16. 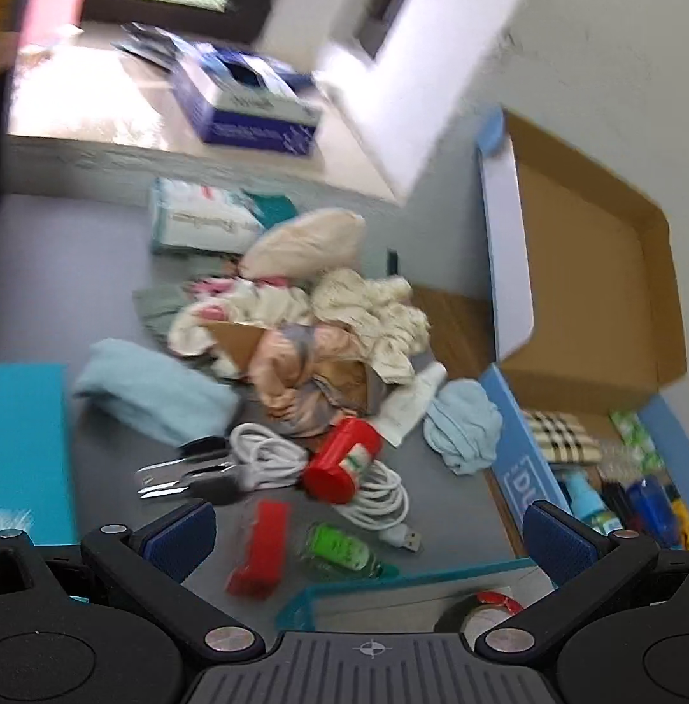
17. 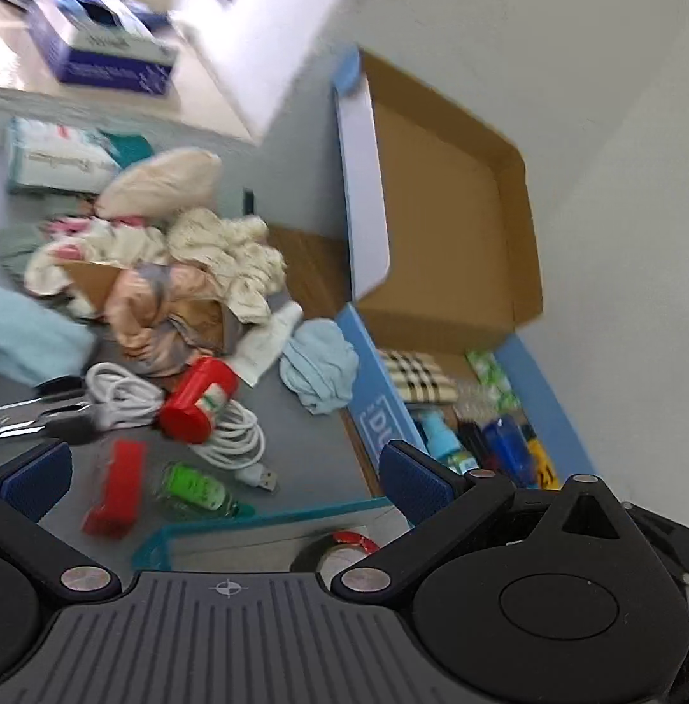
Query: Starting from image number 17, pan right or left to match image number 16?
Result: Left
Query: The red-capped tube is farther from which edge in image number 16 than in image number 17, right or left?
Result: Left
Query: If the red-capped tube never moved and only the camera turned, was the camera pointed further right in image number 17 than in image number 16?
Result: Yes
